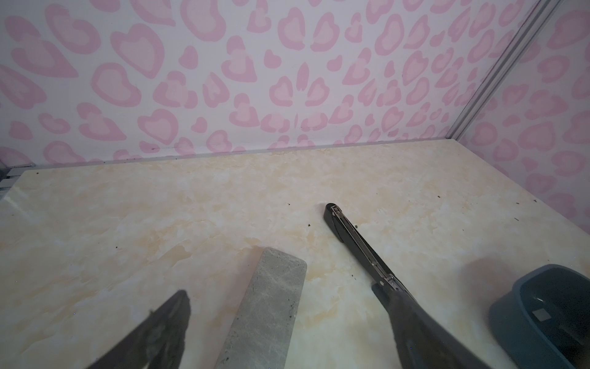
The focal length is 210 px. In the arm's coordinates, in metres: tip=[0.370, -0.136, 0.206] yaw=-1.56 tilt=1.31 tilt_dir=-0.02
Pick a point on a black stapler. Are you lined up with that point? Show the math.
Black stapler: at (354, 237)
Where the gripper would land if lowered straight down: below the picture
Offset right in the picture ~ 0.136 m
Offset up in the picture ~ 0.161 m
Picture right, in the arm's axes = (cos(yaw), sin(yaw)) = (cos(-1.56), sin(-1.56)) = (0.011, -1.000)
Picture up, in the arm's axes = (-sin(yaw), cos(yaw)) = (1.000, 0.011)
Move = offset right * picture right + offset up * picture up = 0.136 * (0.011, -1.000) + 0.161 * (1.000, 0.011) = (0.162, -0.134) m
New position = tip + move = (0.370, -0.136) + (0.162, -0.134) = (0.532, -0.270) m
Length of the move = sqrt(0.162**2 + (-0.134)**2) = 0.210 m
Lined up (within 0.02 m)? 0.210 >= 0.02, so no
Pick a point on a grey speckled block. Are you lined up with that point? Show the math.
Grey speckled block: at (265, 307)
Where the gripper would land if lowered straight down: below the picture
Offset right in the picture ~ -0.002 m
Offset up in the picture ~ 0.056 m
Picture right, in the arm's axes = (cos(yaw), sin(yaw)) = (cos(-1.56), sin(-1.56)) = (0.011, -1.000)
Picture up, in the arm's axes = (-sin(yaw), cos(yaw)) = (1.000, 0.011)
Move = offset right * picture right + offset up * picture up = -0.002 * (0.011, -1.000) + 0.056 * (1.000, 0.011) = (0.056, 0.003) m
New position = tip + move = (0.370, -0.136) + (0.056, 0.003) = (0.426, -0.133) m
Length of the move = sqrt(0.056**2 + 0.003**2) = 0.056 m
Lined up (within 0.02 m)? 0.056 >= 0.02, so no
